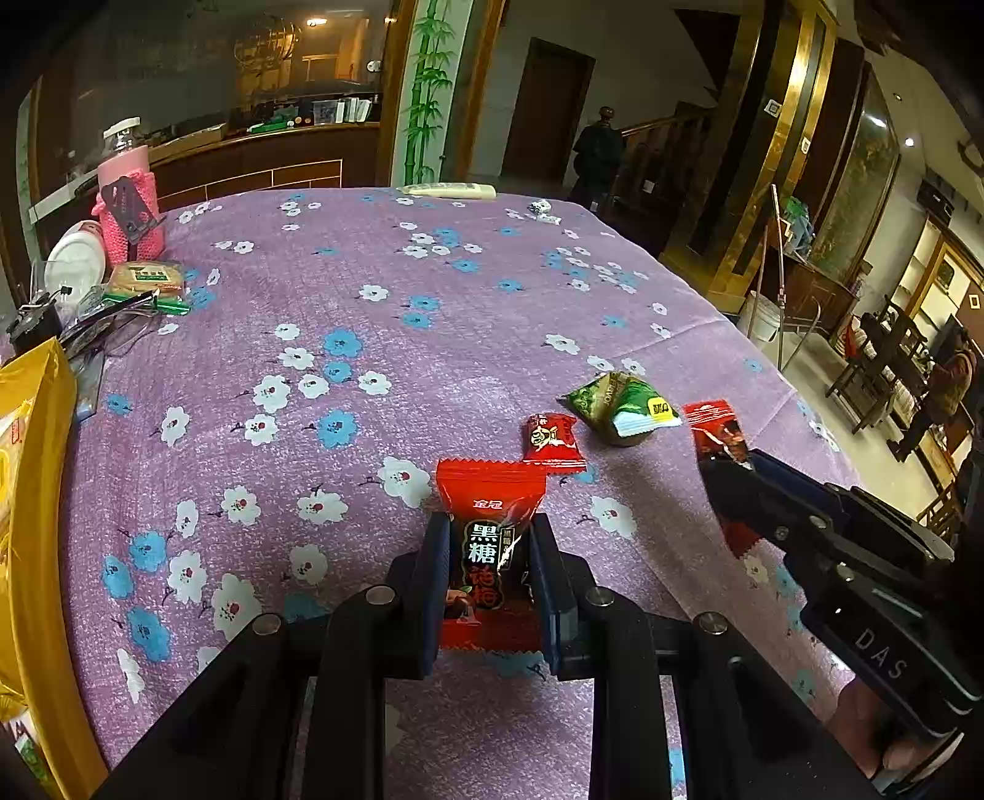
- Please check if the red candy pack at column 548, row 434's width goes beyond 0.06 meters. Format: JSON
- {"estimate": false}
